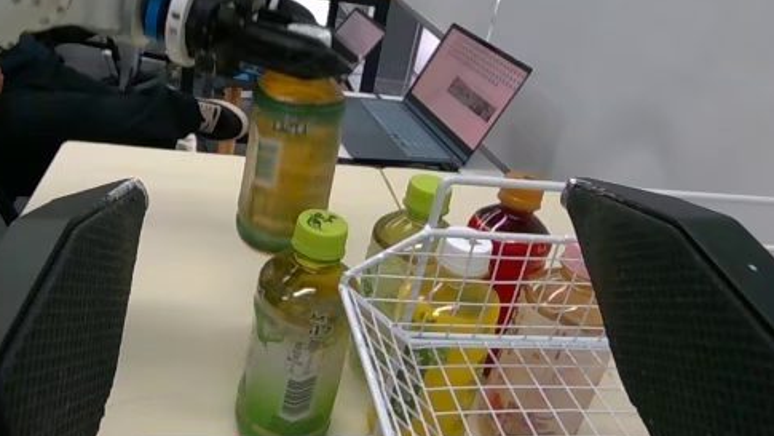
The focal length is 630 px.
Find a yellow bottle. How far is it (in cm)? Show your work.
Position in the image: (297, 112)
Edges: (247, 157), (333, 170)
Span in pixels = sqrt((333 - 247)^2 + (170 - 157)^2) = 87 px
Physical span: about 5.7 cm
Distance = focal length * physical span / span in pixels = 630 * 5.7 / 87 = 41.3 cm
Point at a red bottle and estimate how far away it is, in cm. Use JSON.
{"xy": [498, 216], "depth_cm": 43.8}
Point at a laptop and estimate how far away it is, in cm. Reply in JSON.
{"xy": [466, 85], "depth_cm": 115.0}
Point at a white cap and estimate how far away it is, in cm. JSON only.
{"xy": [463, 256], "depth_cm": 34.0}
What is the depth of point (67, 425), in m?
0.070
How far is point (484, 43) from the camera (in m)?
1.158
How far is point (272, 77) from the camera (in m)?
0.383
